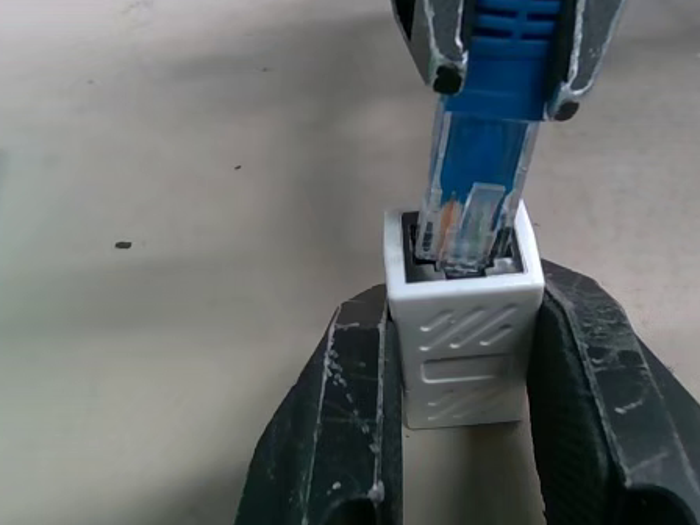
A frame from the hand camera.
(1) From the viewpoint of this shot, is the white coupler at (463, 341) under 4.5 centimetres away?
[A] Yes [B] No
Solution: B
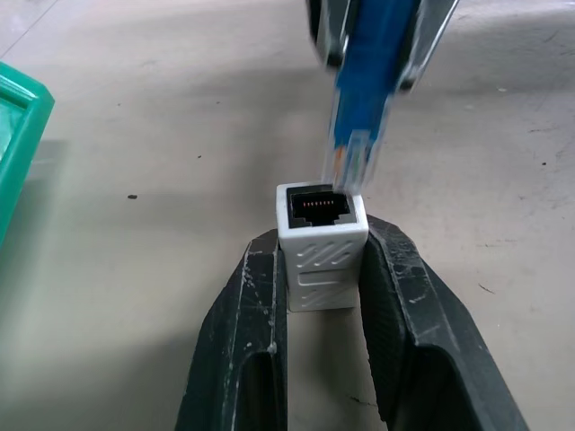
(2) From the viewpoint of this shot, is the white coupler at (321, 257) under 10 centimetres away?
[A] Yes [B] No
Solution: A
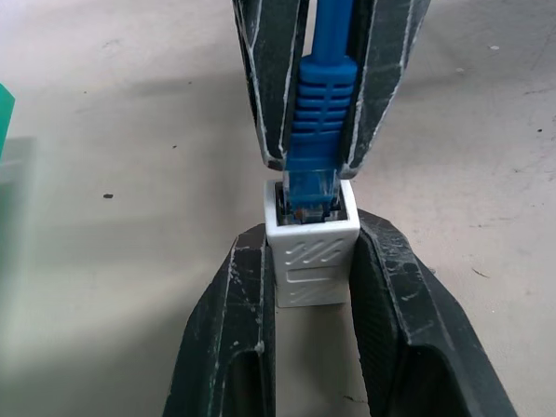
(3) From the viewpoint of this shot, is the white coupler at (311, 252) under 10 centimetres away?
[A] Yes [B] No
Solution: A
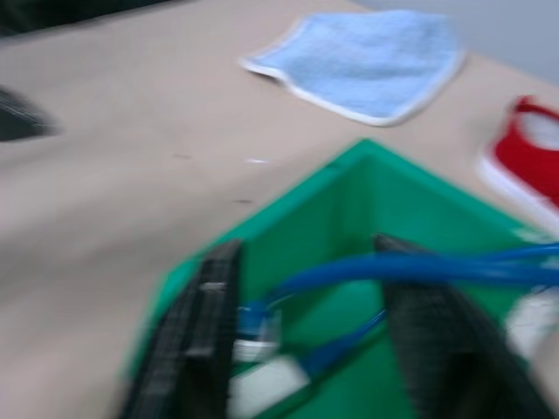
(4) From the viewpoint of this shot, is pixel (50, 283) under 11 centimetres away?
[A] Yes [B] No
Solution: B
